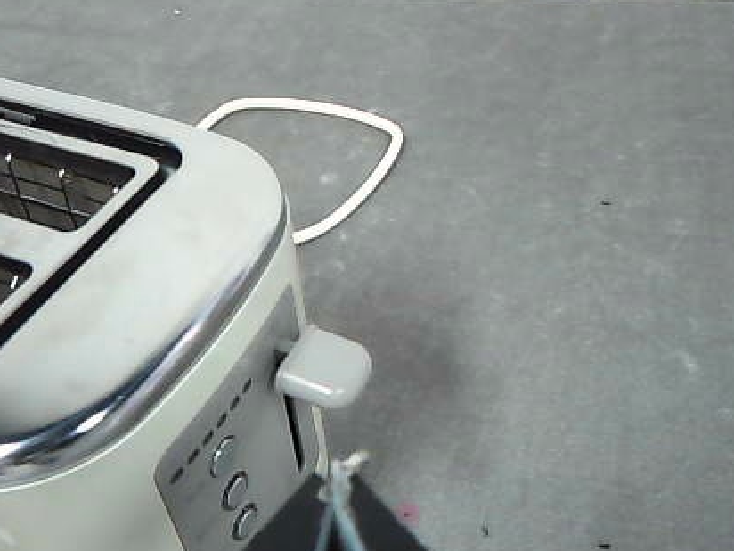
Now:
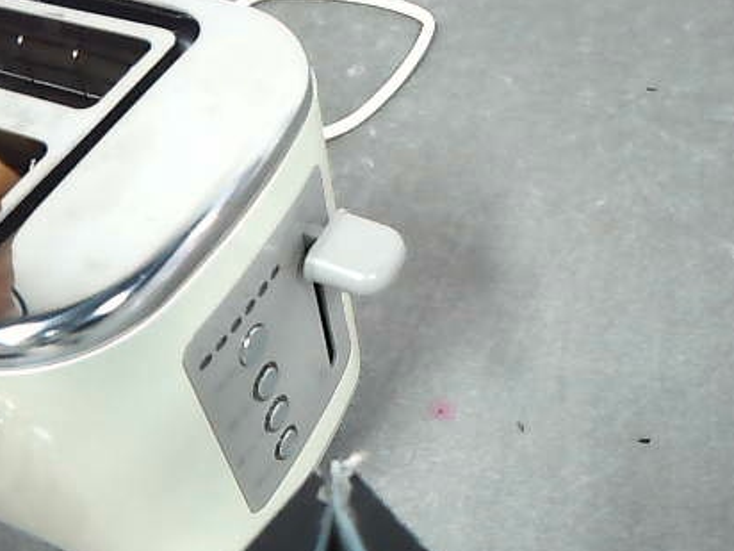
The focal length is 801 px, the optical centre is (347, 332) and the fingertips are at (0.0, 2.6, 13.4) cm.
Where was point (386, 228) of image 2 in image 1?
[353, 343]
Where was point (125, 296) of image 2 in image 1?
[102, 416]
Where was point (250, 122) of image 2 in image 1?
[227, 247]
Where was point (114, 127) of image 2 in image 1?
[98, 251]
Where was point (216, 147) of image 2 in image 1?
[194, 270]
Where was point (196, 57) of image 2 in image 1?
[178, 185]
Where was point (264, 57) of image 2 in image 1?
[241, 186]
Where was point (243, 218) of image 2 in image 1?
[217, 338]
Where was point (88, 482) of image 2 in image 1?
out of view
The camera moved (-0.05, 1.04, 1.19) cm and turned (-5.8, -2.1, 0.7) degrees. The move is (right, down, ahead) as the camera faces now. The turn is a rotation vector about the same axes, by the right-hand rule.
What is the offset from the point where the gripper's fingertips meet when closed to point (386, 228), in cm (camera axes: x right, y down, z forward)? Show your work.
Same point in image 1: (353, 343)
Lens distortion: small
Without the rotation = (353, 343) rotated by (5.8, 2.1, -0.7) degrees = (382, 261)
Parallax in y = 261 - 228 = 33 px
Pixels from centre = 261 - 332 = -71 px
Depth = (focal length · move down - pixels from centre · move ahead) / parallax = (801 · 1.04 - (-71) · 1.19) / 33 = (833.04 - (-84.49)) / 33 = 917.53 / 33 = 27.8 cm
Right of the camera = (x - centre x) · depth / focal length = (386 - 347) · 27.8 / 801 = 1.4 cm
Down from the camera = (y - centre y) · depth / focal length = (228 - 332) · 27.8 / 801 = -3.6 cm
Offset = (right, down, depth) - fingertips = (1.4, -3.6, 27.8) - (0.0, 2.6, 13.4) = (1.4, -6.2, 14.4) cm
Would the fingertips close on that exact spot? no
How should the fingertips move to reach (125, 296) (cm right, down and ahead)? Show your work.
Same point in image 1: (102, 416)
Lens distortion: small
Without the rotation = (102, 416) rotated by (5.8, 2.1, -0.7) degrees = (136, 337)
Parallax in y = 337 - 296 = 41 px
Pixels from centre = 337 - 332 = 5 px
Depth = (focal length · move down - pixels from centre · move ahead) / parallax = (801 · 1.04 - 5 · 1.19) / 41 = (833.04 - 5.95) / 41 = 827.09 / 41 = 20.2 cm
Right of the camera = (x - centre x) · depth / focal length = (125 - 347) · 20.2 / 801 = -5.6 cm
Down from the camera = (y - centre y) · depth / focal length = (296 - 332) · 20.2 / 801 = -0.9 cm
Offset = (right, down, depth) - fingertips = (-5.6, -0.9, 20.2) - (0.0, 2.6, 13.4) = (-5.6, -3.5, 6.8) cm
Would the fingertips close on that exact spot? no
